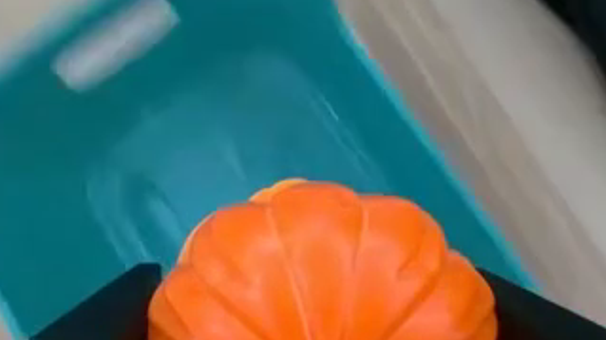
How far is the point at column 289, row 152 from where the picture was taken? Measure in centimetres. 18.5 cm, roughly.
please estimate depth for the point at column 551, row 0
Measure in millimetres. Roughly 188 mm.
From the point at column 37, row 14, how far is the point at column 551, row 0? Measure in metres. It's about 0.162 m.
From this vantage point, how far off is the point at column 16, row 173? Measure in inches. Around 6.0 in.
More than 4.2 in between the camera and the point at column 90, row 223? yes
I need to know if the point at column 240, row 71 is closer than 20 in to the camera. yes
